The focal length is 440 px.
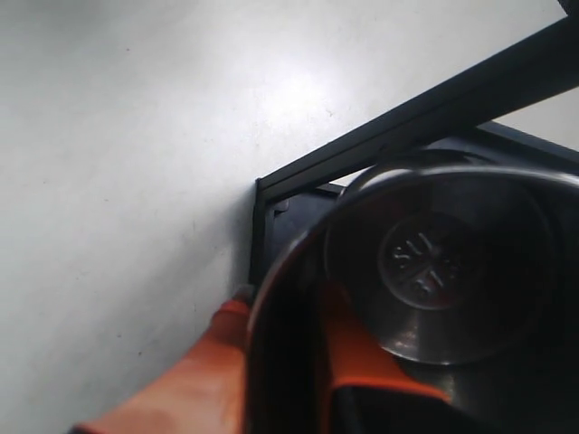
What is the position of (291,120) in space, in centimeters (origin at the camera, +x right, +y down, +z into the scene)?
(0.3, -6.7, 38.0)

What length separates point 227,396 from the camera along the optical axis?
0.068 metres

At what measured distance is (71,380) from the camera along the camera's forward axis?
0.277m

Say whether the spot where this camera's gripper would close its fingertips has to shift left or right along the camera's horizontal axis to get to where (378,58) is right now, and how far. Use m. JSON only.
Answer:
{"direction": "right", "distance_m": 0.089}

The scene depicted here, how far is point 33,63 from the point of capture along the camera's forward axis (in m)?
0.296

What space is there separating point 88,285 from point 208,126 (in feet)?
0.465

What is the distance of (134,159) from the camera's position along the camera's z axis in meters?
0.315

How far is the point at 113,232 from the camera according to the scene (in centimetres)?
30.1

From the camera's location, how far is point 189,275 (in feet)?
1.047

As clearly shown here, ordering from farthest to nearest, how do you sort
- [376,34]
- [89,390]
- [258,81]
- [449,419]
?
[376,34] → [258,81] → [89,390] → [449,419]

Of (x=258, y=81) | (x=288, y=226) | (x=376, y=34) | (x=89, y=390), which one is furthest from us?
(x=376, y=34)

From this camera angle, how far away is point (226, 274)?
0.332 meters

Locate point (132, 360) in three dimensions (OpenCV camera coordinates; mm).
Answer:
(-102, 106, 294)

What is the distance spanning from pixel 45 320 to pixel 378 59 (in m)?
0.355

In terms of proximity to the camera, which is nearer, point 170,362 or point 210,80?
point 170,362

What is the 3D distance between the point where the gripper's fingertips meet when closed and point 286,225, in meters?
0.216

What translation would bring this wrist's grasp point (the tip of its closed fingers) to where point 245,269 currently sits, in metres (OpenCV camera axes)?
(-0.032, 0.022, 0.219)

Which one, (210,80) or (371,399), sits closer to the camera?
(371,399)

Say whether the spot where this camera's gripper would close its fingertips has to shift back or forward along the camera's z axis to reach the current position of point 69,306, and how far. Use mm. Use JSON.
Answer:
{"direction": "forward", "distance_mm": 162}

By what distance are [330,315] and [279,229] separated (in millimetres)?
237

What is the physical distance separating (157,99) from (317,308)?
26.9 cm

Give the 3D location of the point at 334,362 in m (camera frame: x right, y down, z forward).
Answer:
(0.008, 0.029, 0.080)

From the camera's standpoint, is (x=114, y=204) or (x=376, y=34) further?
(x=376, y=34)

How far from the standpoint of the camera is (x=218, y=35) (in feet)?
1.185

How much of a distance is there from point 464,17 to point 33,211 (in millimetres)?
473

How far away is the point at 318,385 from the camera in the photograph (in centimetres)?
9.5
